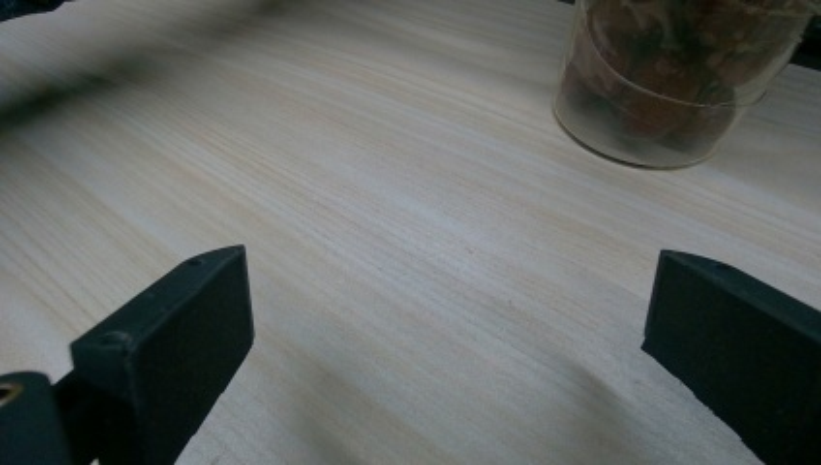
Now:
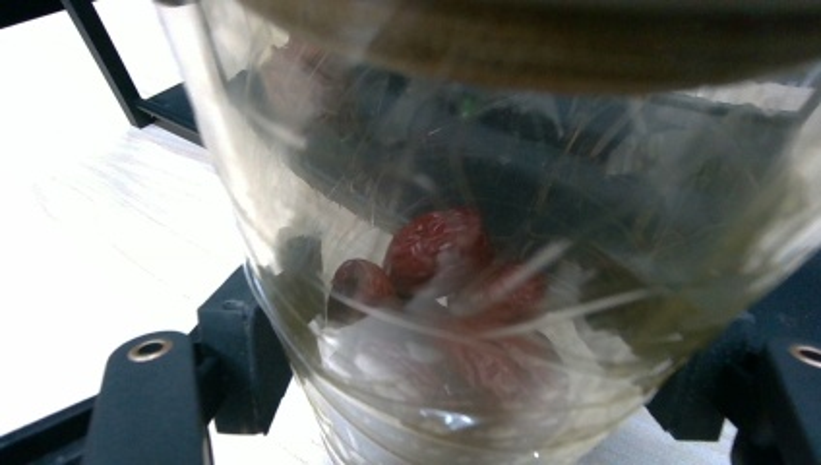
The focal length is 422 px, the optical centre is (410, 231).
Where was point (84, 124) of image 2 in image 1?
out of view
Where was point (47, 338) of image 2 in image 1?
[287, 61]
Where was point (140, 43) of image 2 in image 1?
out of view
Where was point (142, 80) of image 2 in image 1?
out of view
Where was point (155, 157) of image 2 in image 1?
out of view
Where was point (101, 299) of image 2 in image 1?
[320, 40]
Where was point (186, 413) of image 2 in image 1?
on the gripper
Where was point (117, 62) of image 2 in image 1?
out of view
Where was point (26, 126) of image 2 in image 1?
out of view
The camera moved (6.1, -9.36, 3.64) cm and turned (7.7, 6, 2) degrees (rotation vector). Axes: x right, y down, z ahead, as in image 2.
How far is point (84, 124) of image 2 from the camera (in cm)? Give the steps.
Same point in image 1: out of view, so can't triangulate
Depth ≈ 26.6 cm
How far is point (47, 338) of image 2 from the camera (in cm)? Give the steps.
Same point in image 1: (287, 61)
Lens distortion: small
With the camera's turn undone = (287, 61) rotated by (-7.7, -6, -2) degrees = (239, 124)
Parallax in y = 124 - 338 = -214 px
Pixels from centre = 124 - 231 = -107 px
Depth = (focal length · move down - pixels from centre · move ahead) / parallax = (422 · (-9.36) - (-107) · 3.64) / (-214) = (-3949.92 - (-389.48)) / (-214) = -3560.44 / (-214) = 16.6 cm
